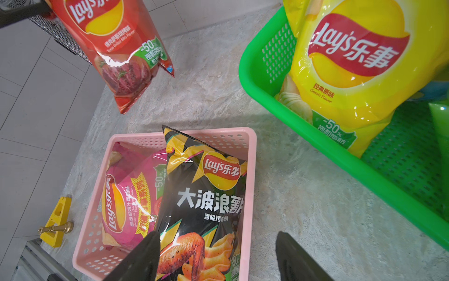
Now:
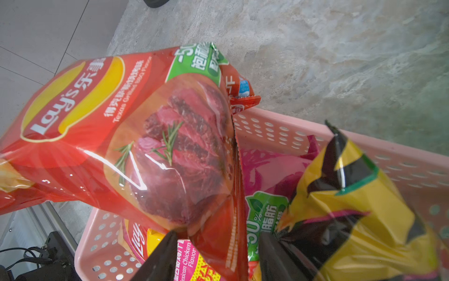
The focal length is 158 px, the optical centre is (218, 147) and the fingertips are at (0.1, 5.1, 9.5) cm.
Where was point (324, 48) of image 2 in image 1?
[208, 95]
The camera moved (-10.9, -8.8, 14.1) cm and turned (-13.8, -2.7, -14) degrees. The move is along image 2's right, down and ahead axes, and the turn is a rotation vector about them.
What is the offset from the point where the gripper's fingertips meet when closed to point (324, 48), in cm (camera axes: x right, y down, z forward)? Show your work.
Match in image 1: (208, 95)
Lens distortion: small
Without the rotation = (208, 95) rotated by (13.8, 2.7, 14) degrees = (234, 49)
Parallax in x = 234 - 324 = -90 px
Pixels from centre = 234 - 218 = 16 px
Depth = (focal length · move right - pixels from centre · move ahead) / parallax = (158 · (-10.9) - 16 · 14.1) / (-90) = (-1722.2 - 225.6) / (-90) = -1947.8 / (-90) = 21.6 cm
Right of the camera ≈ 14.6 cm
Down from the camera ≈ -12.6 cm
Offset = (right, down, depth) - fingertips = (14.6, -12.6, 21.6) - (0.1, 5.1, 9.5) = (14.5, -17.7, 12.1) cm
If I closed now, would that point be between the fingertips? no
